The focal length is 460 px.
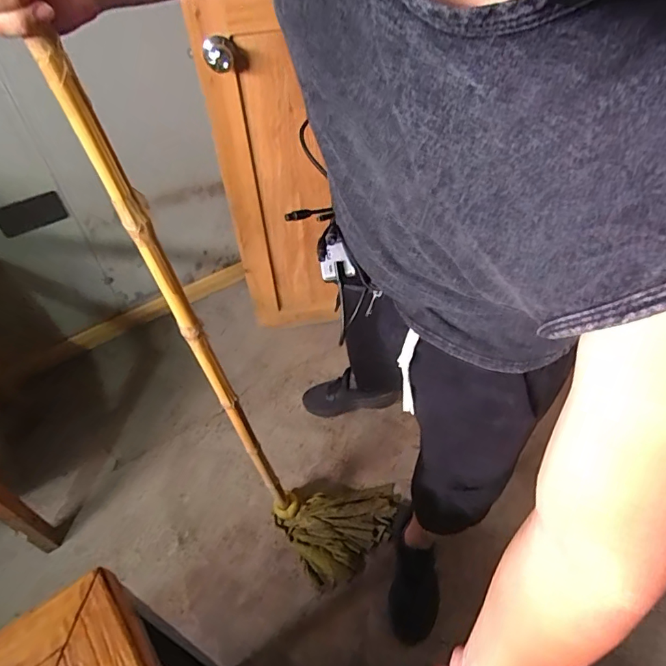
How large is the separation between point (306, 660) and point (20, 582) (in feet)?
2.49

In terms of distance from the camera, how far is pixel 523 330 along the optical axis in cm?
52.8

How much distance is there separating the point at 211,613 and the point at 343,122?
1174mm

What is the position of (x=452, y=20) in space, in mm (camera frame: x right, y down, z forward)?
(42, -110, 163)

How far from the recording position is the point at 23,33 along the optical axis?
317mm

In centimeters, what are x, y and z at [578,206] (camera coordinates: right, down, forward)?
(10.2, -5.3, 19.1)

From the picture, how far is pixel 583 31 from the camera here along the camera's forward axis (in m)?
0.16

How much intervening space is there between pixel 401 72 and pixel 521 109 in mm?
54

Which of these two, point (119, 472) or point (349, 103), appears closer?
point (349, 103)

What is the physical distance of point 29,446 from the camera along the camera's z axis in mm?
1627

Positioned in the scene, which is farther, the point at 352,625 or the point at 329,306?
the point at 329,306

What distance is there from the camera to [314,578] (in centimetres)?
113.0

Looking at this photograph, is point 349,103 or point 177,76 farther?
point 177,76

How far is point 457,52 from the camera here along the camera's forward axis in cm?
17.8

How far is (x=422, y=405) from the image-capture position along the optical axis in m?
0.69

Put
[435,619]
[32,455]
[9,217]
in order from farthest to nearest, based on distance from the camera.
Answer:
[32,455], [9,217], [435,619]

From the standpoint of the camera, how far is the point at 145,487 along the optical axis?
1.36 metres

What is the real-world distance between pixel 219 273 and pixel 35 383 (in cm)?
78.1

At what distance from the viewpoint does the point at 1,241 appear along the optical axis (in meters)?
1.38

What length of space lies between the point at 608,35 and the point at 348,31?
0.457 ft

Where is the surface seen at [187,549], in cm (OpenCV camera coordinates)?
(-38.0, 56.6, 120.6)

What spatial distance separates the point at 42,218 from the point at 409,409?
1.37 meters

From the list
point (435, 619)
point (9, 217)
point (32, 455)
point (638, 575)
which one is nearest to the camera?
point (638, 575)
